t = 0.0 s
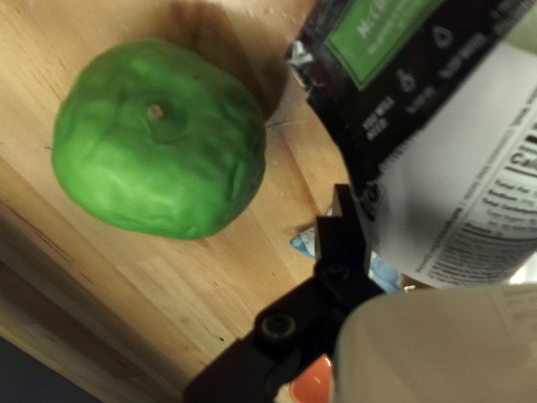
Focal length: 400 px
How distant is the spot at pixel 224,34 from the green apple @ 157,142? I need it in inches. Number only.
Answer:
2.4
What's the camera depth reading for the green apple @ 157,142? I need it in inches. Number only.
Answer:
4.8
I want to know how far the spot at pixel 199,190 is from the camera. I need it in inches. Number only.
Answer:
4.9
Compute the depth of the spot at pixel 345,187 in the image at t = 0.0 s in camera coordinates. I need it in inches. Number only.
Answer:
5.4
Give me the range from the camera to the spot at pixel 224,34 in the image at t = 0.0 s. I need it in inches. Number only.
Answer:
6.2
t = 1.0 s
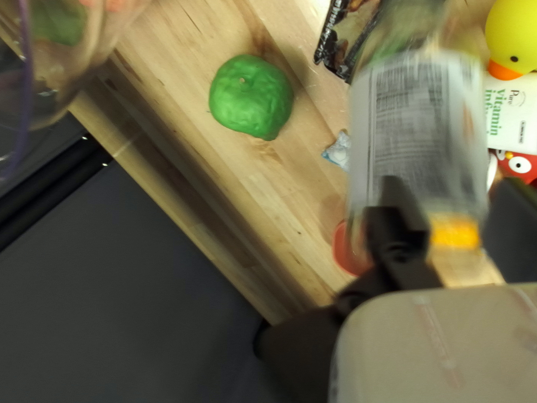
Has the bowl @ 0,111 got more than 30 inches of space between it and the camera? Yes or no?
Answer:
No
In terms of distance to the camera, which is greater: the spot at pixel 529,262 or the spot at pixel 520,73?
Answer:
spot at pixel 520,73
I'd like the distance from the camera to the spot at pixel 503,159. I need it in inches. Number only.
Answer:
12.0
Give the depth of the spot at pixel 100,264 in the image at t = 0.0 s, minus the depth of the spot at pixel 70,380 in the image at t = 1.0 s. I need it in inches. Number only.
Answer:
-8.1
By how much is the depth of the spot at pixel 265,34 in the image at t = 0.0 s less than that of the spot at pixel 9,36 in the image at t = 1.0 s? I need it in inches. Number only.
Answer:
12.5
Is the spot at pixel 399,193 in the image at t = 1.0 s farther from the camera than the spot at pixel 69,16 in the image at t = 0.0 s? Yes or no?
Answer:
No
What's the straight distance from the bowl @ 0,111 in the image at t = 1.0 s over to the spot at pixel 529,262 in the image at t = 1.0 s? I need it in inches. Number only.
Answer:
21.5
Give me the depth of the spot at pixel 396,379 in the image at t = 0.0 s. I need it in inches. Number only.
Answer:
2.5
